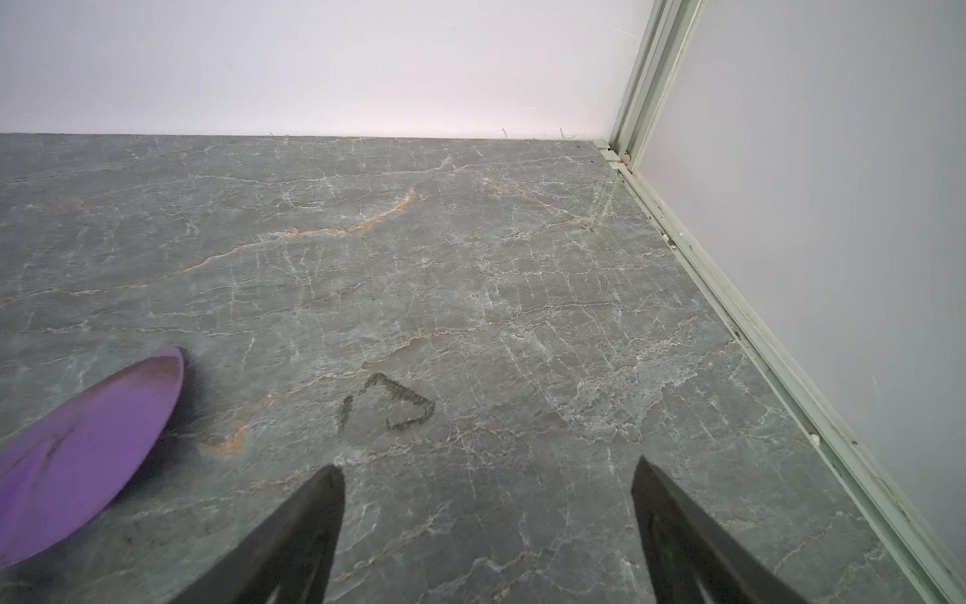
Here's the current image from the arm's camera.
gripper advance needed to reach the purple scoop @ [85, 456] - 0.031 m
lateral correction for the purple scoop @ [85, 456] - left
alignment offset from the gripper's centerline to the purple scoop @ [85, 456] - 0.155 m to the left, then 0.026 m down
